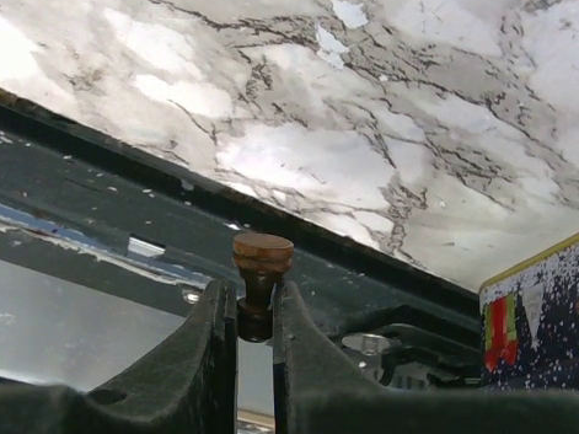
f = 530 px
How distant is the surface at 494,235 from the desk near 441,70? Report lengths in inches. 3.3 inches
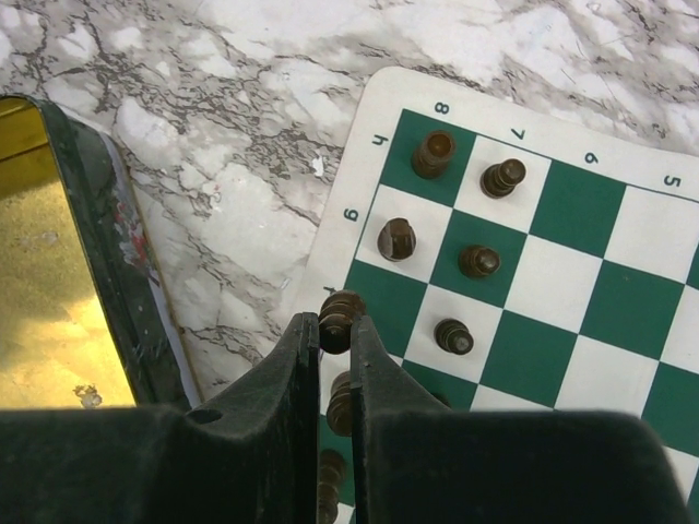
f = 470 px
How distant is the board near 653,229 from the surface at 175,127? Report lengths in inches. 9.1 inches
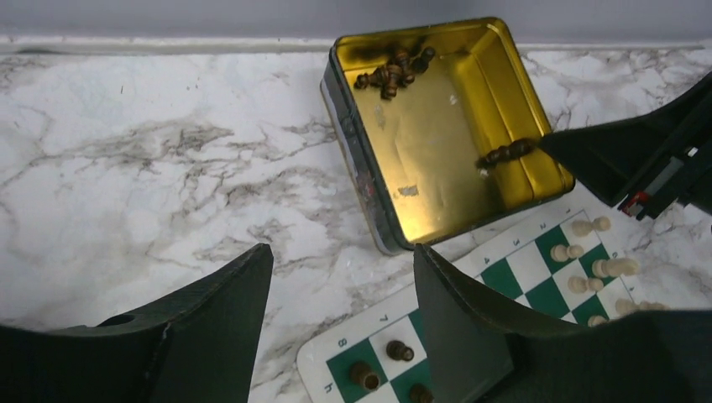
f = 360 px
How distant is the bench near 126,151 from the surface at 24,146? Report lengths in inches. 2.5 inches
